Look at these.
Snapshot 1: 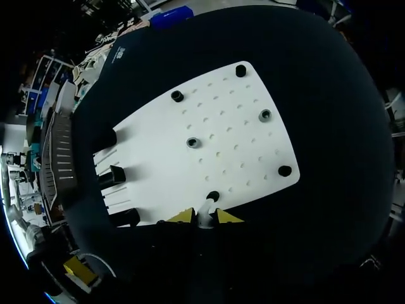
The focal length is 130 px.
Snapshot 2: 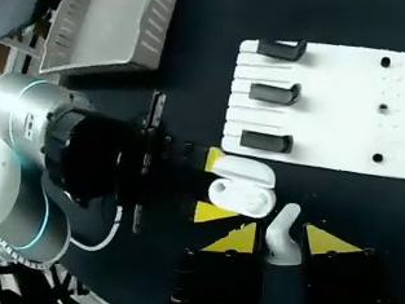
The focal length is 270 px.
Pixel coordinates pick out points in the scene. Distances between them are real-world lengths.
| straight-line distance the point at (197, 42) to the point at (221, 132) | 16 centimetres |
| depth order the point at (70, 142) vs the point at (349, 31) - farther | the point at (349, 31) |
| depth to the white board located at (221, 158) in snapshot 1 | 14 centimetres |
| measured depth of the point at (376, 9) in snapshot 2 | 28 centimetres |
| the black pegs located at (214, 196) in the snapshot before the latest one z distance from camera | 13 centimetres |
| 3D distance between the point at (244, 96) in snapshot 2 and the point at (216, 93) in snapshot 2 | 5 centimetres |
